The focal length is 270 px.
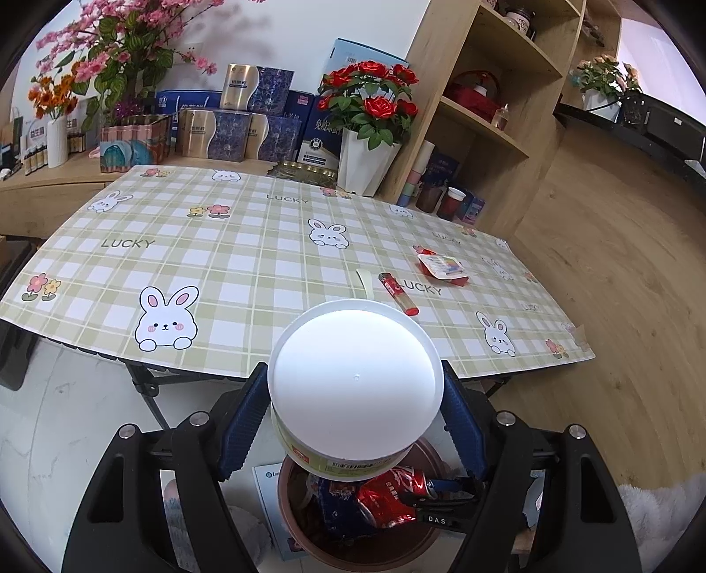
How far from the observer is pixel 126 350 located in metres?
0.193

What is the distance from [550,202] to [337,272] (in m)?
0.878

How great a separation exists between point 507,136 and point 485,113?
0.634ft

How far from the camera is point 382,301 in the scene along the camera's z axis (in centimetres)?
37.9

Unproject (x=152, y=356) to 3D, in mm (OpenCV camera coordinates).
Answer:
(-189, 60, 203)

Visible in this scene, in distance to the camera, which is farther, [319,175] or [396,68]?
[319,175]

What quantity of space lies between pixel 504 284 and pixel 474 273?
0.352 feet

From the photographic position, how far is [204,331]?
0.249m

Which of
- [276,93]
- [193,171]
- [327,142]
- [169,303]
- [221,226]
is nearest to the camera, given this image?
[169,303]

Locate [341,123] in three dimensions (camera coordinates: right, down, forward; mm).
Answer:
(-28, -475, 652)

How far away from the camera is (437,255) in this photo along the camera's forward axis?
0.477 m

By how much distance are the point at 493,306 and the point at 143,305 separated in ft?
1.879

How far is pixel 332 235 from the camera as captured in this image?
482 mm

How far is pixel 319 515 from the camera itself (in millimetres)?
363

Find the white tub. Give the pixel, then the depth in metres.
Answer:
(355, 388), 0.096 metres

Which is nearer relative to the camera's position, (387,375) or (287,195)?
(387,375)

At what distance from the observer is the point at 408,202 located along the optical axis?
0.850 meters

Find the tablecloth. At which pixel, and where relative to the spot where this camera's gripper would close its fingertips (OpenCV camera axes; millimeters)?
(247, 260), offset (-142, -79, 224)

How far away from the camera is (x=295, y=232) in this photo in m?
0.452
